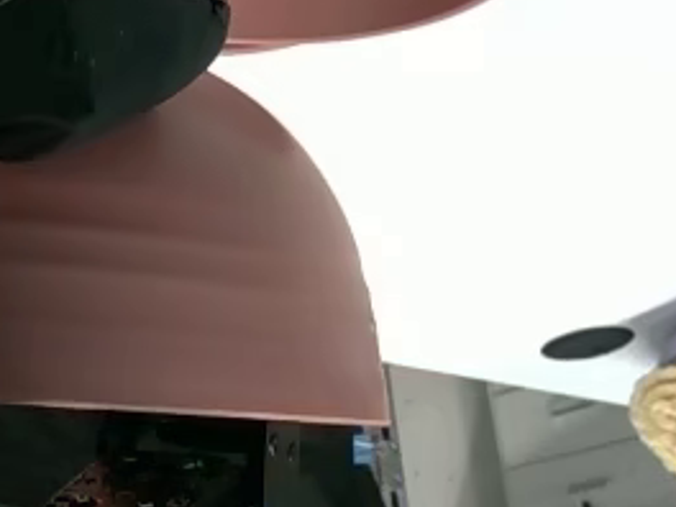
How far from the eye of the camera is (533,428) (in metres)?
1.826

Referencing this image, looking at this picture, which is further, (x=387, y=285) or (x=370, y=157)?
(x=387, y=285)

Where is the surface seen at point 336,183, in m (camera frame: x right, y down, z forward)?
(-0.002, -0.033, 0.489)

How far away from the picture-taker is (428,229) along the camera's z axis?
54.0 cm

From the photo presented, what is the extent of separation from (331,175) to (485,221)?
3.79 inches

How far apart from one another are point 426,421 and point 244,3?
169.3 centimetres

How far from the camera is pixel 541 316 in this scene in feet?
2.112

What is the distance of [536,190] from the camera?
20.32 inches

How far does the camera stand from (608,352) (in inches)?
27.53

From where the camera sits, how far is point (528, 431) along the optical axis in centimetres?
183.2

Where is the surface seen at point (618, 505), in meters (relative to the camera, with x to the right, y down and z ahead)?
(0.446, 0.410, 1.702)

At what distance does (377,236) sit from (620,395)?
31.9cm

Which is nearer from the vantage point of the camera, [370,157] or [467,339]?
[370,157]

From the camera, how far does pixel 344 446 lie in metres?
1.058

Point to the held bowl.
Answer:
(78, 277)

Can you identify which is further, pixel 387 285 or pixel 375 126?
pixel 387 285

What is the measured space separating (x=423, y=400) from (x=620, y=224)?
55.43 inches

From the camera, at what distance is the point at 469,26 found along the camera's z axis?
0.399 metres
